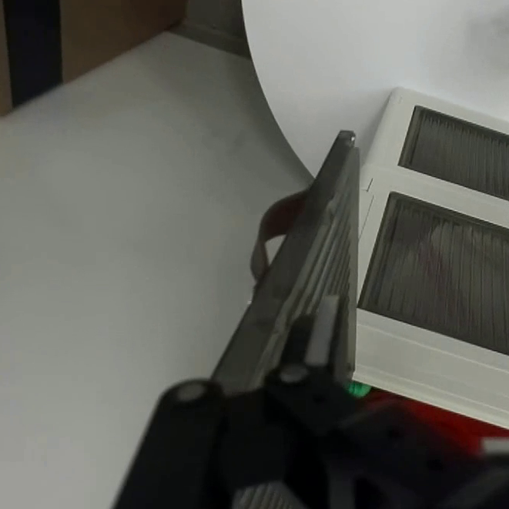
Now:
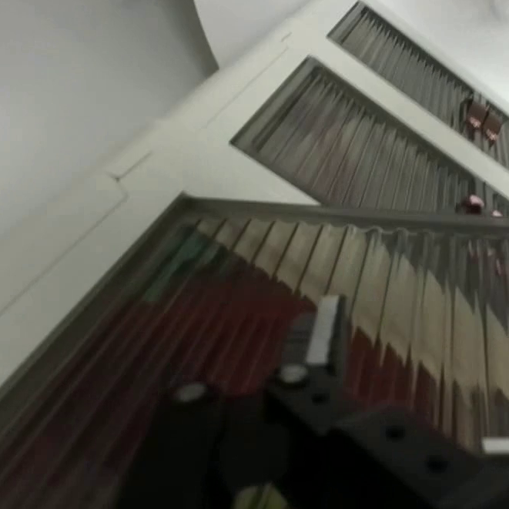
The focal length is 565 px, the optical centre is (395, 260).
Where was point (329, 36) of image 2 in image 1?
[400, 162]
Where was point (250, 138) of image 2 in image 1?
[369, 294]
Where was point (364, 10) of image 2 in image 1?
[422, 112]
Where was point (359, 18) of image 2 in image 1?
[420, 122]
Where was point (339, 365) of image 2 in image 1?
on the gripper
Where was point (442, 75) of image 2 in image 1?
[501, 146]
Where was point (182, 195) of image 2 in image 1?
hidden
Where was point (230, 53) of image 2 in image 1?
hidden
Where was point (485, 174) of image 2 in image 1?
out of view
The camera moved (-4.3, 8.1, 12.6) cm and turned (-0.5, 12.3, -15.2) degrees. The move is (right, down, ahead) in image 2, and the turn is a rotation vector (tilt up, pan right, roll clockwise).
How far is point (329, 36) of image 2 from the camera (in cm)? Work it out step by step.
In image 1: (400, 162)
Lens distortion: small
With the camera's turn undone = (400, 162) rotated by (0.5, -12.3, 15.2) degrees = (305, 144)
Shift in y = 144 - 36 = 108 px
Pixels from centre = 144 - 260 = -116 px
Depth = (focal length * move down - pixels from centre * move ahead) / shift = (565 * 8.1 - (-116) * 12.6) / 108 = (4576.5 - (-1461.6)) / 108 = 6038.1 / 108 = 55.9 cm
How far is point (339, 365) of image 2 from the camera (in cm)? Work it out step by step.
In image 1: it moves with the camera, so can't triangulate
Depth: about 12.8 cm
